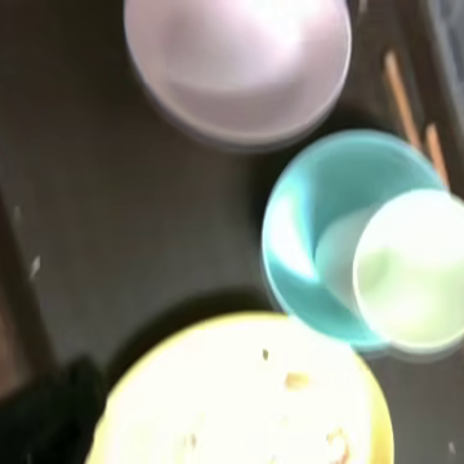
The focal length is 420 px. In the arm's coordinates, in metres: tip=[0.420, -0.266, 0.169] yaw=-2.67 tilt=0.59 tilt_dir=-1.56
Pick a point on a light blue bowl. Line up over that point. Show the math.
Light blue bowl: at (360, 166)
Going straight down, the gripper lands at: (209, 303)
Error right in the image ≈ 0.082 m
Error up in the image ≈ 0.082 m
Image right, in the arm's axes = (cos(yaw), sin(yaw)) = (cos(-2.67), sin(-2.67)) = (-0.891, -0.454)
Image up, in the arm's axes = (-sin(yaw), cos(yaw)) = (0.454, -0.891)
Move = error right × image right + error up × image up = 0.082 × (-0.891, -0.454) + 0.082 × (0.454, -0.891) = (-0.036, -0.110) m
Goal = tip + move = (0.420, -0.266) + (-0.036, -0.110) = (0.384, -0.376) m
Distance to move = √((-0.036)² + (-0.110)²) = 0.116 m
Lined up already (within 0.02 m)? 0.116 ≥ 0.02, so no
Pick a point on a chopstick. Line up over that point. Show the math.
Chopstick: at (411, 133)
Going straight down, the gripper lands at: (209, 303)
Error right in the image ≈ 0.135 m
Error up in the image ≈ 0.115 m
Image right, in the arm's axes = (cos(yaw), sin(yaw)) = (cos(-2.67), sin(-2.67)) = (-0.891, -0.454)
Image up, in the arm's axes = (-sin(yaw), cos(yaw)) = (0.454, -0.891)
Move = error right × image right + error up × image up = 0.135 × (-0.891, -0.454) + 0.115 × (0.454, -0.891) = (-0.068, -0.164) m
Goal = tip + move = (0.420, -0.266) + (-0.068, -0.164) = (0.352, -0.430) m
Distance to move = √((-0.068)² + (-0.164)²) = 0.178 m
Lined up already (within 0.02 m)? 0.178 ≥ 0.02, so no
